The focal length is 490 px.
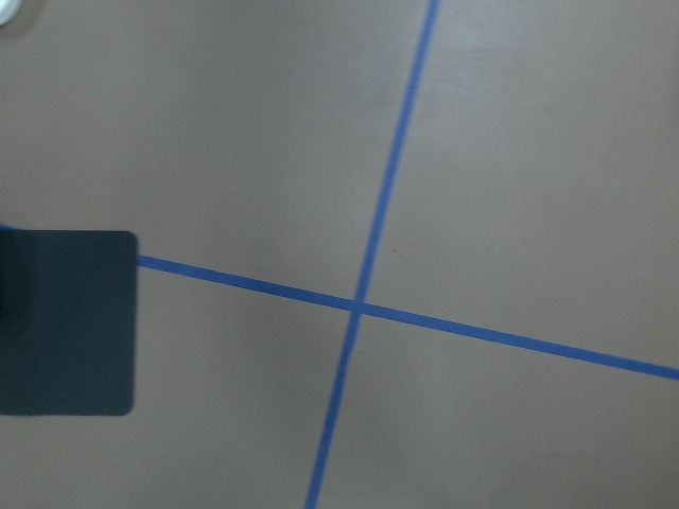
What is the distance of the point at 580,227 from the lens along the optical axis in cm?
45.0

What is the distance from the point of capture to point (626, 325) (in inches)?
17.80

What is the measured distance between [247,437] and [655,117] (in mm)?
475

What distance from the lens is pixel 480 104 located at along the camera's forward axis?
1.463 feet

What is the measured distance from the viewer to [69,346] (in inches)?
16.96

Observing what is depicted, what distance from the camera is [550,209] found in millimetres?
449

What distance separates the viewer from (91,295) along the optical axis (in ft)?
1.416

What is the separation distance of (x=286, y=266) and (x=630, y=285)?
31.7 cm

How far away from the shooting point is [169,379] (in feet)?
1.425

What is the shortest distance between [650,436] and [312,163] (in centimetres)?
40.2

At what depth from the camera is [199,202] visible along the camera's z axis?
436mm

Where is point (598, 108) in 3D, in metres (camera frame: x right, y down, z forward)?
(0.239, -0.133, 0.450)

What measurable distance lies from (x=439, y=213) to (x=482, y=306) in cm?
9.4

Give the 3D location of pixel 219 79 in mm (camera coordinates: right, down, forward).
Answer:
(-108, -155, 436)

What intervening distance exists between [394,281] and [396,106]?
15.8 cm

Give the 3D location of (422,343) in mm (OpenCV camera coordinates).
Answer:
(75, 82, 444)

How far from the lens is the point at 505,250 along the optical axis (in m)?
0.447

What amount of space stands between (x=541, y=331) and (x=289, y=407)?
0.240 m
